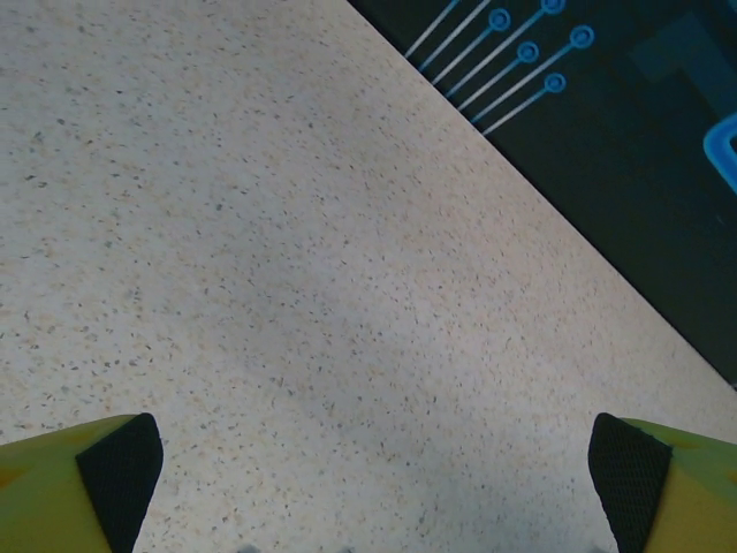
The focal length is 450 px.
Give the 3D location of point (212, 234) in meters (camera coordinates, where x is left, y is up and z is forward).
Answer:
(0.101, 0.027, 0.289)

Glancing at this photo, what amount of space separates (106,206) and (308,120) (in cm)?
16.2

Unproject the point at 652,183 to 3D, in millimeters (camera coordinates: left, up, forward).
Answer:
(-275, 89, 430)

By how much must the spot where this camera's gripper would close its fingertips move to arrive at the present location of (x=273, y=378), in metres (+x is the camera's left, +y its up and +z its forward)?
(0.062, -0.031, 0.193)

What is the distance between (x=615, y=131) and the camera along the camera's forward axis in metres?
0.406

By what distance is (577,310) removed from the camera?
0.468 metres

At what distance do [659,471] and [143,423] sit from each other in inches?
3.70

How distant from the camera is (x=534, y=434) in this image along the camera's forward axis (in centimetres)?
39.1

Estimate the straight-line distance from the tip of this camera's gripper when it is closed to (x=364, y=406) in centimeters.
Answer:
22.8

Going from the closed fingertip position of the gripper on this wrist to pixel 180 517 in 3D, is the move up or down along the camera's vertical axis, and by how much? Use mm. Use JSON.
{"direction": "down", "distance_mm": 97}

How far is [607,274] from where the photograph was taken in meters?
0.515

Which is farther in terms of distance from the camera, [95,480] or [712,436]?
[712,436]

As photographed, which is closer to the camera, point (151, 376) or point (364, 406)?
point (151, 376)

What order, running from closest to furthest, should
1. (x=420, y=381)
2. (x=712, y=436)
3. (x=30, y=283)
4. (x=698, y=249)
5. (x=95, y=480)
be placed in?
(x=95, y=480)
(x=30, y=283)
(x=420, y=381)
(x=698, y=249)
(x=712, y=436)

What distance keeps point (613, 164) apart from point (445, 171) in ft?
0.548

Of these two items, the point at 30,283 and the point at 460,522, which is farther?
the point at 460,522

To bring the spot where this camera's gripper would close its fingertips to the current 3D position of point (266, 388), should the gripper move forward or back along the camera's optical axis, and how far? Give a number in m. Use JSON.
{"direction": "forward", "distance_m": 0.189}

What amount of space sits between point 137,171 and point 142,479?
23.5 centimetres

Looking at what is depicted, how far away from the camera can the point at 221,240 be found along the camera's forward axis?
29.1 cm

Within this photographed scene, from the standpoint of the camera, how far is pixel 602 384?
18.10 inches

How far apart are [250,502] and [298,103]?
28.3cm

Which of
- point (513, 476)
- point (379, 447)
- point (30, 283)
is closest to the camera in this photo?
point (30, 283)

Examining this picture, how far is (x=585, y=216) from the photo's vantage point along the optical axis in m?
0.491

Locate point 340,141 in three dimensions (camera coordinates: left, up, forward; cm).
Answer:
(2.3, 10.9, 36.2)

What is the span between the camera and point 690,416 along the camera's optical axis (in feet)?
1.746

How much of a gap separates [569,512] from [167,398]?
0.350 m

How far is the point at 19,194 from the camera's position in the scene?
24.0 centimetres
